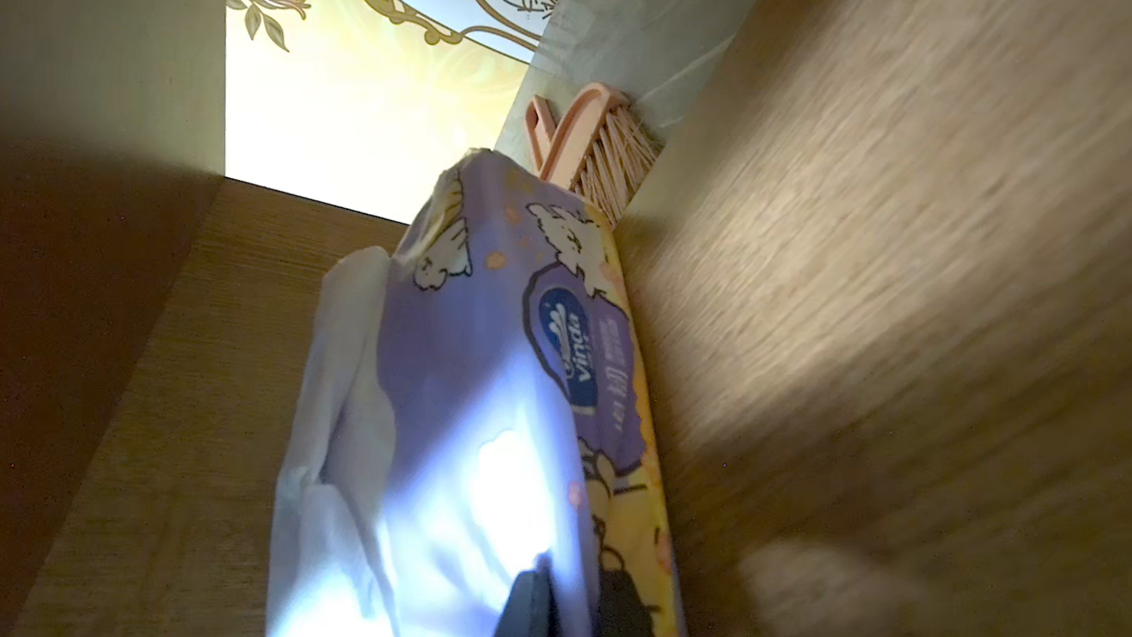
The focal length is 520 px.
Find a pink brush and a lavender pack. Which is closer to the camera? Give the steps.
Pink brush: at (596, 152), depth ≈ 22.1 cm
Lavender pack: at (474, 399), depth ≈ 10.6 cm
Compare the depths: 10.6 < 22.1
Answer: lavender pack
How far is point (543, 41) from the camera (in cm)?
36.9
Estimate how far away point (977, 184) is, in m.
0.072
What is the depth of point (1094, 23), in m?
0.063
